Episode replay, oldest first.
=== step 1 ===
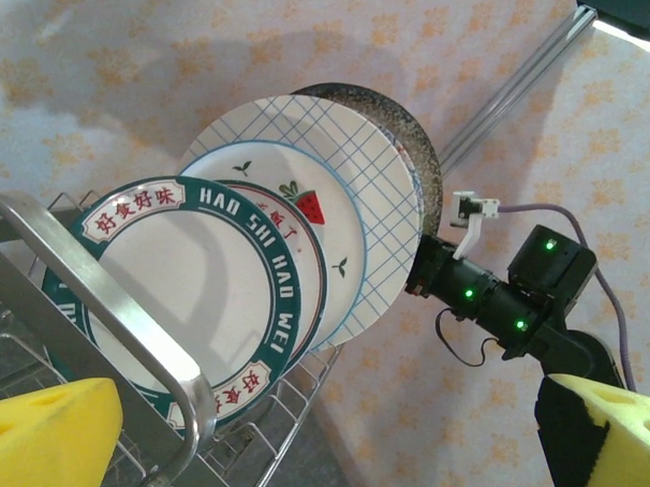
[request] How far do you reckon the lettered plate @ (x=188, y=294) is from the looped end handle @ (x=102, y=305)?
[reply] 9 cm.
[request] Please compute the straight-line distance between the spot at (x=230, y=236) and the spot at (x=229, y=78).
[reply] 34 cm.
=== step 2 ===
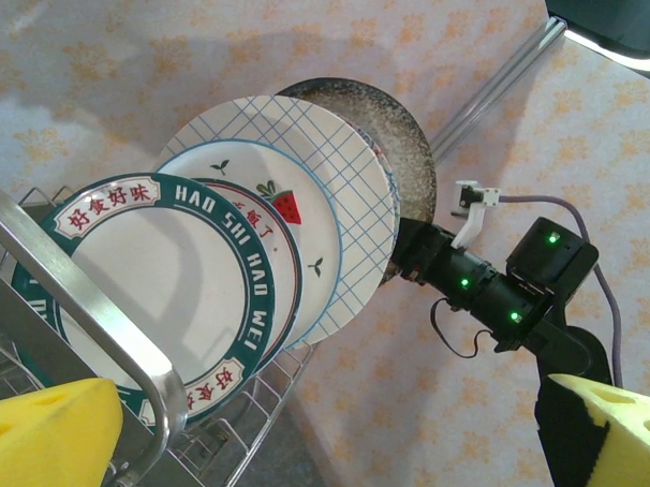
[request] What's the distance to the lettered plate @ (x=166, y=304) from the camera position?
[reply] 30 cm.
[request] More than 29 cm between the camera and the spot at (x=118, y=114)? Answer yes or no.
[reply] Yes.
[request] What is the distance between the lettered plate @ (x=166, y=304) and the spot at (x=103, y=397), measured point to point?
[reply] 22 cm.
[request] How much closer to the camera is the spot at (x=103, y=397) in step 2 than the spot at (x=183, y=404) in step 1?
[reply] 12 cm.
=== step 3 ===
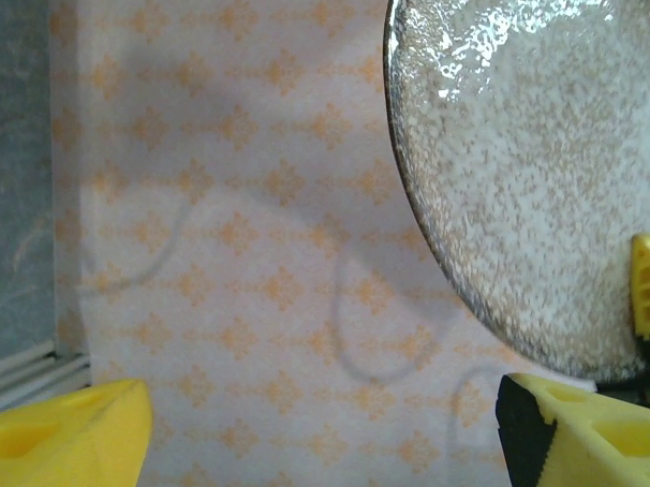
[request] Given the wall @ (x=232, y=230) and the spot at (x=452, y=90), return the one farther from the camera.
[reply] The wall @ (x=232, y=230).
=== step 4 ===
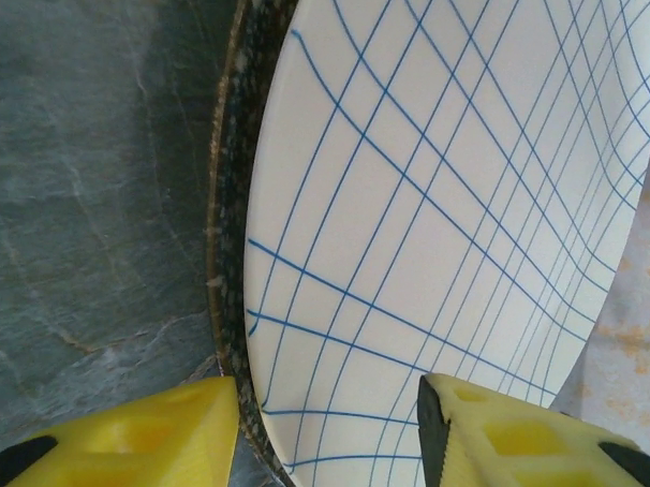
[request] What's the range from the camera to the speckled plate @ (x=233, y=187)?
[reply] 9 cm.
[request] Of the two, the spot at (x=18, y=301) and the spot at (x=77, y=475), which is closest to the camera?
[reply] The spot at (x=77, y=475).
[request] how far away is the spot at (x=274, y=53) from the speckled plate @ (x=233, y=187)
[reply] 3 cm.
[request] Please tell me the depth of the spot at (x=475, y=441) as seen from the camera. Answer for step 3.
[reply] 55 cm.
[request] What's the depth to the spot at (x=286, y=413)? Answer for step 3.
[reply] 58 cm.
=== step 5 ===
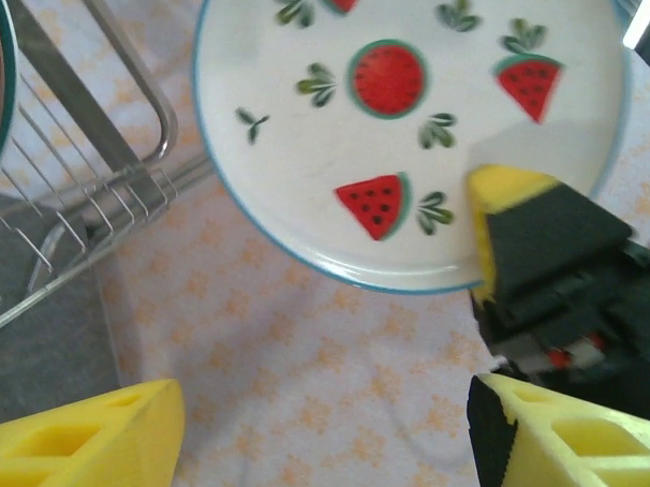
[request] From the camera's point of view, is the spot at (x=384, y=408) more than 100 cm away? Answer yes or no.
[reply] No.
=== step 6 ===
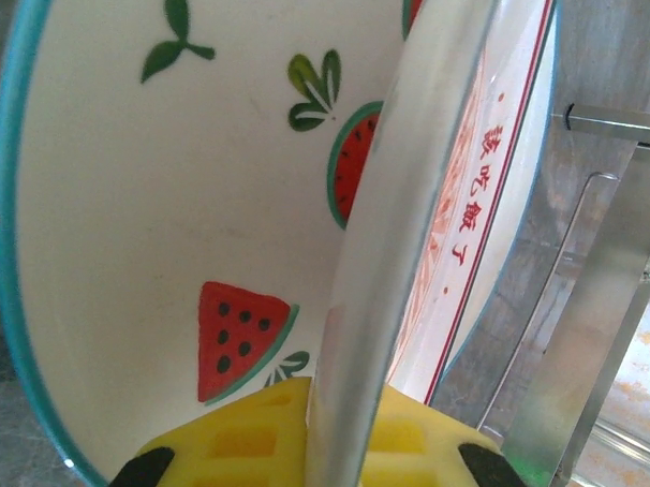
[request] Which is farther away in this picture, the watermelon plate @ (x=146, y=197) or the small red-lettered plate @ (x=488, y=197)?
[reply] The small red-lettered plate.
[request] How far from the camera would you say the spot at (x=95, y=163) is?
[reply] 7 cm.
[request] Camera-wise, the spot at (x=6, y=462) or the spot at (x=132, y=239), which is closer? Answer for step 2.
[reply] The spot at (x=6, y=462).
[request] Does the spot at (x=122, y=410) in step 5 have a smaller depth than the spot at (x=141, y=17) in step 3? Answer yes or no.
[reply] Yes.
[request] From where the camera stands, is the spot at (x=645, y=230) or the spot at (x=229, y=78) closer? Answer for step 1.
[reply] The spot at (x=229, y=78).
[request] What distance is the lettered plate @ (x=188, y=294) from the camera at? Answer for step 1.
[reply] 30 cm.
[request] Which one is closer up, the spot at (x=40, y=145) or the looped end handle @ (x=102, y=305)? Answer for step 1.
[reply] The looped end handle @ (x=102, y=305).
